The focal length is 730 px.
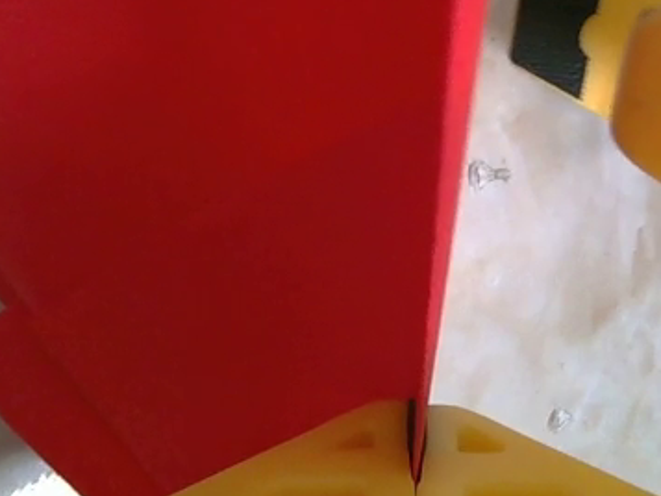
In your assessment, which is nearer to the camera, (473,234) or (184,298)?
(184,298)

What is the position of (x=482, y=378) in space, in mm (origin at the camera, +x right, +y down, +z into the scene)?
(35, 30, 167)

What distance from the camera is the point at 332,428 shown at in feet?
0.280

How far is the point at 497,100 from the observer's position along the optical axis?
0.161m

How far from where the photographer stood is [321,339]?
131 millimetres

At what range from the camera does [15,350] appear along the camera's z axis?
10.4 centimetres

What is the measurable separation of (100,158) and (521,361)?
0.367 feet

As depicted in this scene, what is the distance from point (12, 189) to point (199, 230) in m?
0.027

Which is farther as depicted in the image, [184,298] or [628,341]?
[628,341]

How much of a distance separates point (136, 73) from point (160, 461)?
59 millimetres

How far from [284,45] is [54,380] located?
6.2cm

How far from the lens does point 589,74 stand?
0.126m

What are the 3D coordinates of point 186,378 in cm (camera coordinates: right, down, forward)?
(-2.2, 2.0, 11.8)

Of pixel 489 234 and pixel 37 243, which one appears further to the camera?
pixel 489 234

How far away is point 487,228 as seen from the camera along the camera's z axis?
0.534 feet

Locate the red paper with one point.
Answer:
(204,62)

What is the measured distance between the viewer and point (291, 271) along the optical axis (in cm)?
12.7

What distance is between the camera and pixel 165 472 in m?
0.118
